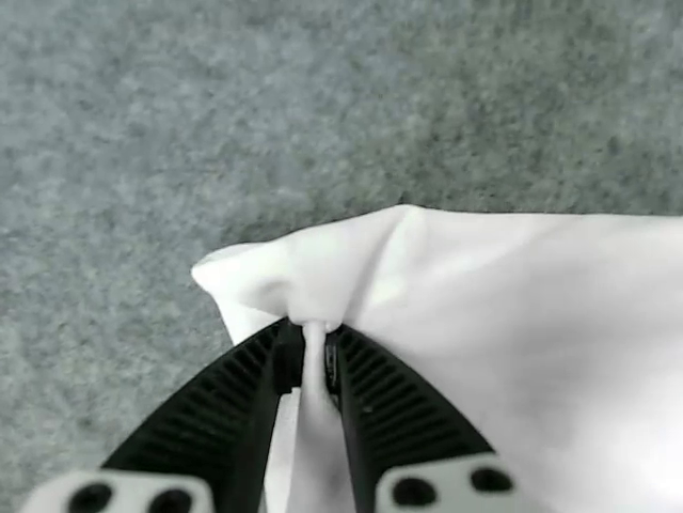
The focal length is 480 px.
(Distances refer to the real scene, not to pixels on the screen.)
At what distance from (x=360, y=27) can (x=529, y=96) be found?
0.043 meters

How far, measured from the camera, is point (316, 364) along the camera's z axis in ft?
0.394

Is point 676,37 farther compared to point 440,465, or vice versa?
point 676,37

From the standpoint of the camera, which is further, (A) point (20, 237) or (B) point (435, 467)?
(A) point (20, 237)

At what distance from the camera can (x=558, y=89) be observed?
115 millimetres

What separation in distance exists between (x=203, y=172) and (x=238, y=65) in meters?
0.025

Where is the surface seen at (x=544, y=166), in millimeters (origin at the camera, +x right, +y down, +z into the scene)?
(53, -21, 119)

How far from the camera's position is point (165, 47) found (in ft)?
0.353

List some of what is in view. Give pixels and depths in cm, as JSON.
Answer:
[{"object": "white shirt", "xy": [502, 321], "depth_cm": 12.4}]

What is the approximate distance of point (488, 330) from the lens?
0.408 feet

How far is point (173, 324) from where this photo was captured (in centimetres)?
12.0

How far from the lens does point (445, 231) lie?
0.117 metres

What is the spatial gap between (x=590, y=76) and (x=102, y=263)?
12.3cm

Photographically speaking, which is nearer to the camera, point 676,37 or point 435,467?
point 435,467

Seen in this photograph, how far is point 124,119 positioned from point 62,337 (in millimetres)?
55

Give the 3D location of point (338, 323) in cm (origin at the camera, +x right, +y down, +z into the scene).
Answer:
(0.2, 1.8, 12.2)

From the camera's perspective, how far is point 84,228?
11.4 cm

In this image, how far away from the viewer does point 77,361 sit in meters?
0.120
